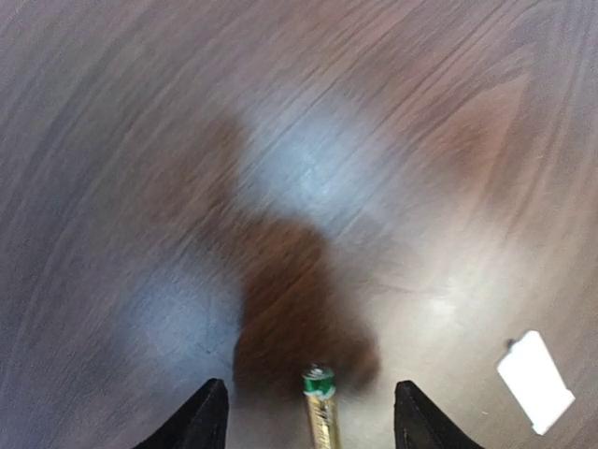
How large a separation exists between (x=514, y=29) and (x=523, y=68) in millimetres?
22

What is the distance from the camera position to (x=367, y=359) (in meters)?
0.108

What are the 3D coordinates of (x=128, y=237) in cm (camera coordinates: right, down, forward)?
(-6.5, 0.1, 10.3)

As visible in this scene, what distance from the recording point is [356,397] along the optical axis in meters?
0.108

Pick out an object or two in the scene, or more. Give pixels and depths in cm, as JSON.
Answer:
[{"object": "battery", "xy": [320, 415], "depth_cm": 10.7}]

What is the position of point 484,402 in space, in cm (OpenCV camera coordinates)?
(7.9, 7.5, 11.1)

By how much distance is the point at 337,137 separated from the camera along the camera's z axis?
104 mm

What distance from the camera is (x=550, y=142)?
0.107 m

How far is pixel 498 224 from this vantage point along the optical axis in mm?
108

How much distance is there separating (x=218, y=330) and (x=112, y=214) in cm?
5.8

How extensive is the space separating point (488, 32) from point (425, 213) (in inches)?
3.60

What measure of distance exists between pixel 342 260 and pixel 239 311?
40 millimetres

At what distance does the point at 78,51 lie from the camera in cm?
9.8

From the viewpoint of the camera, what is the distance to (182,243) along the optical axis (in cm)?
10.4

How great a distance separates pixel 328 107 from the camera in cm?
10.4
